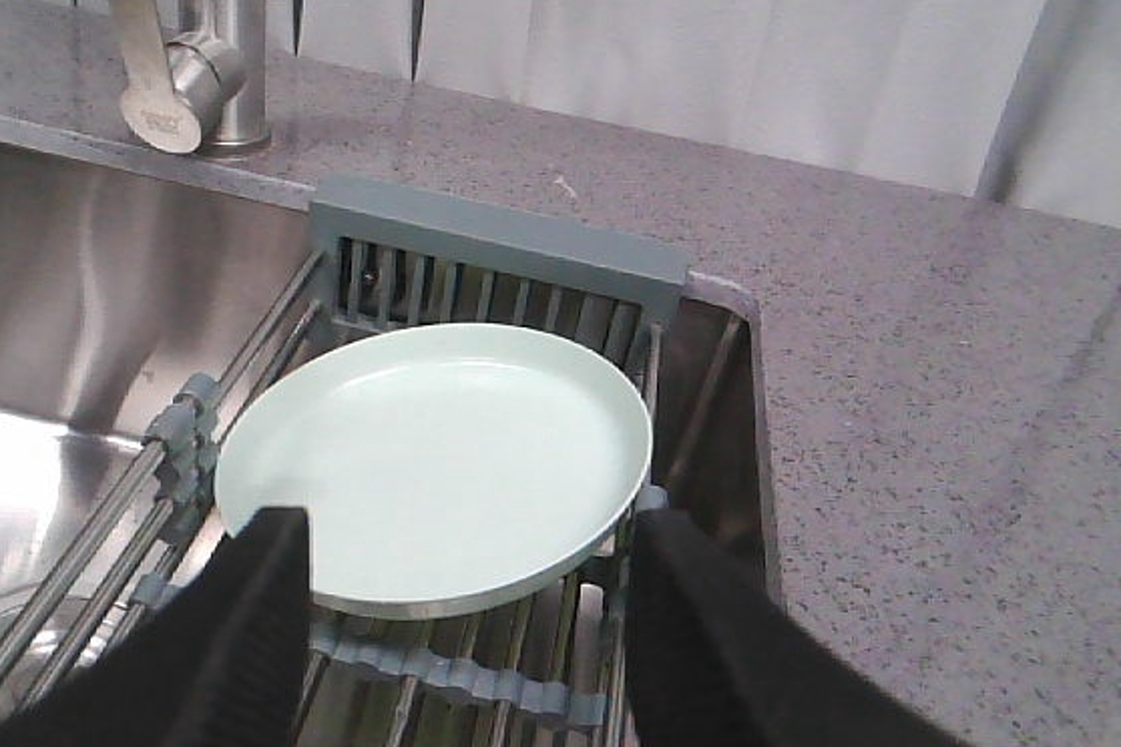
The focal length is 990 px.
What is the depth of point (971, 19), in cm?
57.9
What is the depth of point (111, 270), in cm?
55.6
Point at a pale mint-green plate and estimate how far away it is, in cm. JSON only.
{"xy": [440, 456], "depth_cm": 44.0}
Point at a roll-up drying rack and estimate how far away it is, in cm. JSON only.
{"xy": [479, 675], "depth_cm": 37.0}
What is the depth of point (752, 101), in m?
0.632
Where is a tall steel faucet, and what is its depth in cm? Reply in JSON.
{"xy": [207, 33], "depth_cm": 50.0}
